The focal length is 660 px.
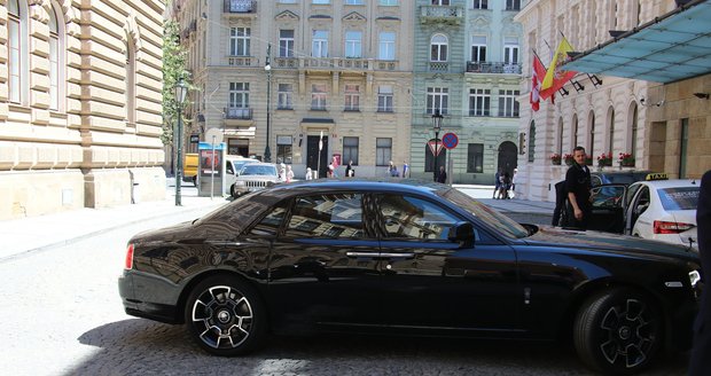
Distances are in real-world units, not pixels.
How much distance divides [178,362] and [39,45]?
14020 millimetres

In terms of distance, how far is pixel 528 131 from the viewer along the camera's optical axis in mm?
36344

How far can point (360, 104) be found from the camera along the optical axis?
5294 cm

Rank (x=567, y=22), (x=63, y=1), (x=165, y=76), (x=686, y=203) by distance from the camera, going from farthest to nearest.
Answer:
(x=165, y=76) → (x=567, y=22) → (x=63, y=1) → (x=686, y=203)

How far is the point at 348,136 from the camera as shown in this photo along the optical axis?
5303 cm

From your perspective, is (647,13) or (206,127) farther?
(206,127)

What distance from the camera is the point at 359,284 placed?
5172 mm

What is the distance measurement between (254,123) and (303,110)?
401cm

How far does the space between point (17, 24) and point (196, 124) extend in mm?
40300

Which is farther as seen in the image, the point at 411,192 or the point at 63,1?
the point at 63,1

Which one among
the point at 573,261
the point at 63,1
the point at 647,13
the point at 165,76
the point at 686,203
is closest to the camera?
the point at 573,261

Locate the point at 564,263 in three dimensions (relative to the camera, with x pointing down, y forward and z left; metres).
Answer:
(0.56, 4.97, -1.57)

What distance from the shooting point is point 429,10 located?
2076 inches

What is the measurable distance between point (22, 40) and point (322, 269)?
14.2 metres

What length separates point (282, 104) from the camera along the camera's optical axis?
5262 centimetres

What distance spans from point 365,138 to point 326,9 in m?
10.6

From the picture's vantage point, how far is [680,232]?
8234mm

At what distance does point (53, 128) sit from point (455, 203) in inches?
589

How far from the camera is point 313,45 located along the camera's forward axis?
5262cm

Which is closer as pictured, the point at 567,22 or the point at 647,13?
the point at 647,13

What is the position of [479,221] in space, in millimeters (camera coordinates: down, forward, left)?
(269, 5277, -989)

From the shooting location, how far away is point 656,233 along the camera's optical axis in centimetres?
842

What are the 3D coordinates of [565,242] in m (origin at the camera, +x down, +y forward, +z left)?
(0.43, 5.27, -1.67)
